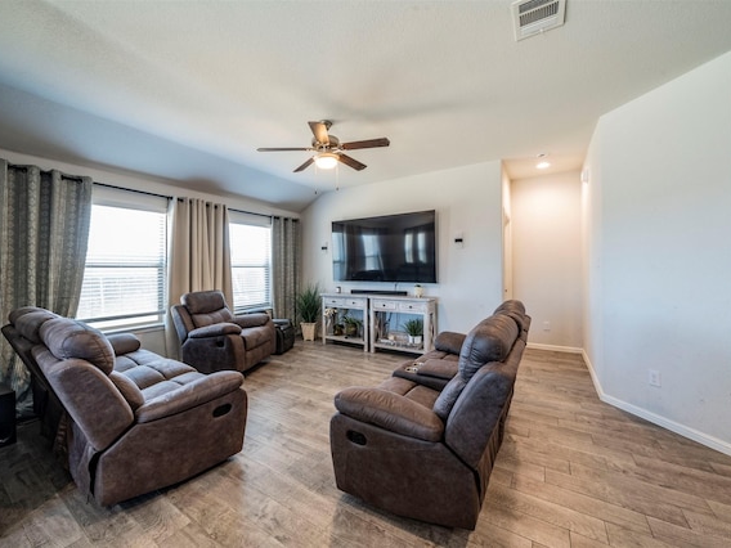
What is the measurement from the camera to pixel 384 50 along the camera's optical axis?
194cm

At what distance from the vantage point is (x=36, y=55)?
2.05 metres

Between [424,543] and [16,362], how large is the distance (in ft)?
12.3

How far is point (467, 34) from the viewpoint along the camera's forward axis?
5.91 feet

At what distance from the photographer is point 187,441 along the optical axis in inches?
70.4

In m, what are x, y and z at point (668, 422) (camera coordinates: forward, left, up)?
(2.29, -2.43, -1.19)

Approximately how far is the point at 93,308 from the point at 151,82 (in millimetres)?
2640

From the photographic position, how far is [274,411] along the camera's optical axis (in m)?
2.76

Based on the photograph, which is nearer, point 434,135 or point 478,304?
point 434,135

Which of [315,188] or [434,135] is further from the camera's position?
[315,188]

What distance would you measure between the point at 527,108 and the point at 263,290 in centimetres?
475

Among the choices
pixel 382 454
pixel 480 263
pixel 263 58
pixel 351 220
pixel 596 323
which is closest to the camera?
pixel 382 454

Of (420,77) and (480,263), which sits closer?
(420,77)

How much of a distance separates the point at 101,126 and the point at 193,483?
3337mm

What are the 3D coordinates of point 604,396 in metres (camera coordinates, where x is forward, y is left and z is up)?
(2.79, -2.32, -1.19)

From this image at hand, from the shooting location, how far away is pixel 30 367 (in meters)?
1.92

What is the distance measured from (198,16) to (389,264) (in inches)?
139

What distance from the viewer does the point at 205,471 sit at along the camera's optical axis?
195 cm

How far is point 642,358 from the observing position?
2483 millimetres

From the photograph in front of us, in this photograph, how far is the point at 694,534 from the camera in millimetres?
1386

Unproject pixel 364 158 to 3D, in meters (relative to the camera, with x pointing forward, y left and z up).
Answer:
(3.97, 0.00, 1.55)

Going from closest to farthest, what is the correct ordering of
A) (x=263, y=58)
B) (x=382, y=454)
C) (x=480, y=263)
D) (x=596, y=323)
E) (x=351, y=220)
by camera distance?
1. (x=382, y=454)
2. (x=263, y=58)
3. (x=596, y=323)
4. (x=480, y=263)
5. (x=351, y=220)

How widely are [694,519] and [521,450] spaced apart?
0.84m
